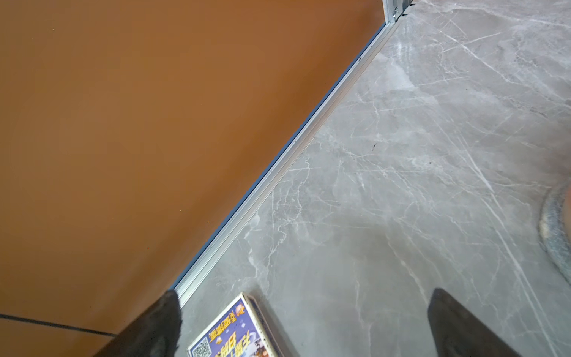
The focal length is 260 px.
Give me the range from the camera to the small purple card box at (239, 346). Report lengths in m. The camera is 0.204 m from the small purple card box at (239, 346).
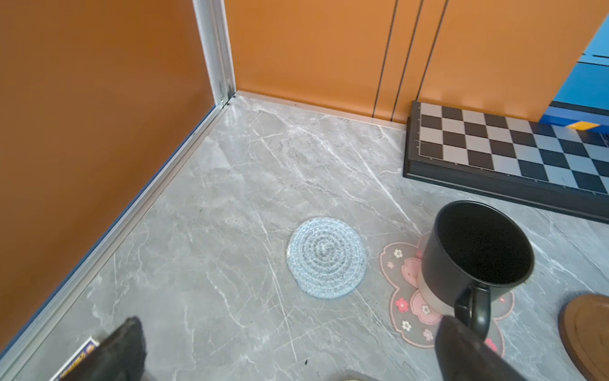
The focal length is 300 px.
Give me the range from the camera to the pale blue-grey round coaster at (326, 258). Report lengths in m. The camera is 0.401 m from the pale blue-grey round coaster at (326, 258).
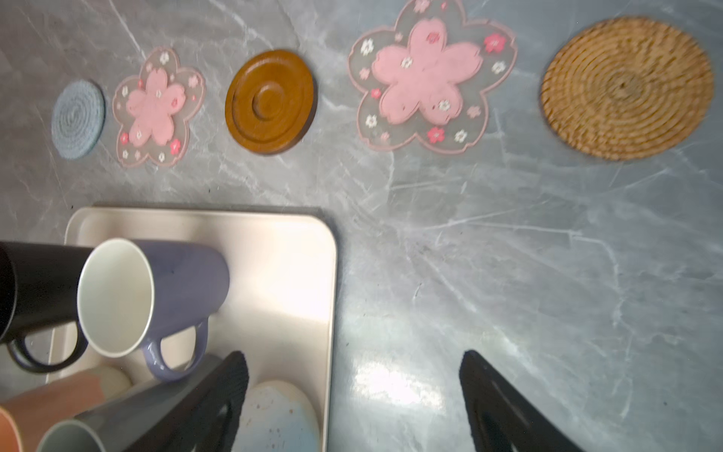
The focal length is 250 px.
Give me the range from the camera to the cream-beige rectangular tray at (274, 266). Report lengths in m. The camera is 0.265 m from the cream-beige rectangular tray at (274, 266).
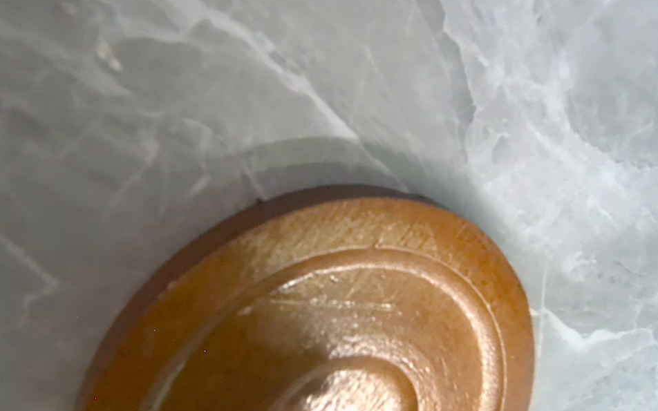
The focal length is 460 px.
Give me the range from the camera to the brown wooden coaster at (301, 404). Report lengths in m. The camera is 0.096 m from the brown wooden coaster at (301, 404).
